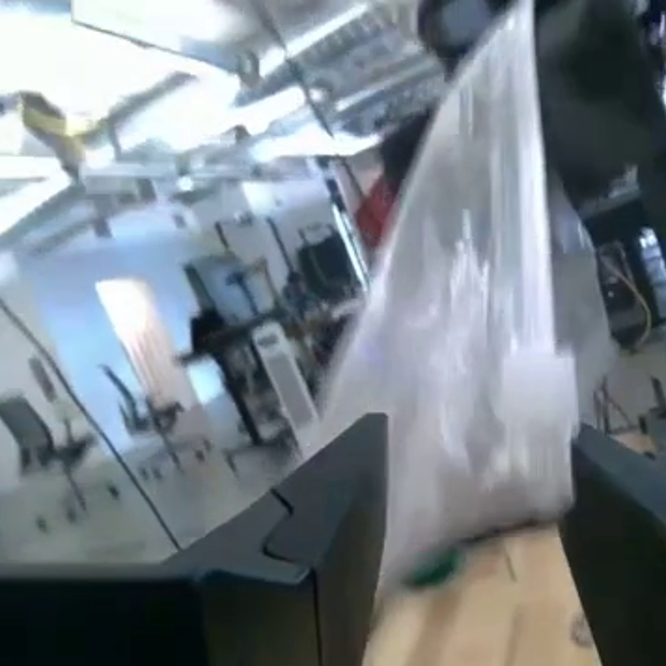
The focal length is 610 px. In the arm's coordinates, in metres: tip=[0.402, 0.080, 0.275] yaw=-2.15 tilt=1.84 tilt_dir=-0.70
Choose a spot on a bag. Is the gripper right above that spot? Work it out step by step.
Bag: pixel (457, 362)
Spot straight below the gripper: (475, 447)
Error right in the image ≈ 0.003 m
Error up in the image ≈ 0.006 m
Image right, in the arm's axes = (cos(yaw), sin(yaw)) = (cos(-2.15), sin(-2.15)) = (-0.547, -0.837)
Image up, in the arm's axes = (-sin(yaw), cos(yaw)) = (0.837, -0.547)
Move = error right * image right + error up * image up = 0.003 * (-0.547, -0.837) + 0.006 * (0.837, -0.547) = (0.003, -0.006) m
New position = tip + move = (0.402, 0.080) + (0.003, -0.006) = (0.405, 0.074) m
Length of the move = sqrt(0.003^2 + (-0.006)^2) = 0.007 m
Lined up (within 0.02 m)? 0.007 < 0.02, so yes
